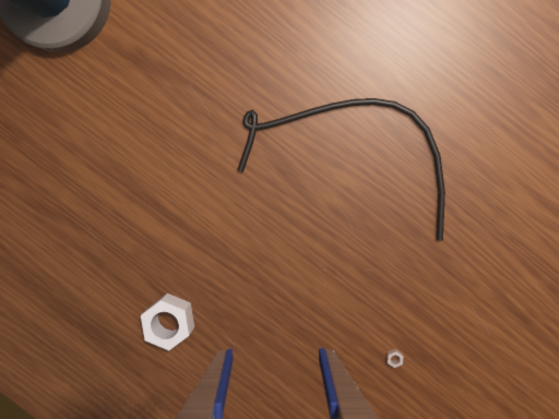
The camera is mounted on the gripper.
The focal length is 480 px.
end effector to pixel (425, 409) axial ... 25.9cm
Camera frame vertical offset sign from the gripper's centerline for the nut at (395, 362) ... Down
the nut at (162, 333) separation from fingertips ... 30.1cm
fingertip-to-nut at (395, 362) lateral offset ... Right by 10.4cm
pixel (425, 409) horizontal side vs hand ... Right
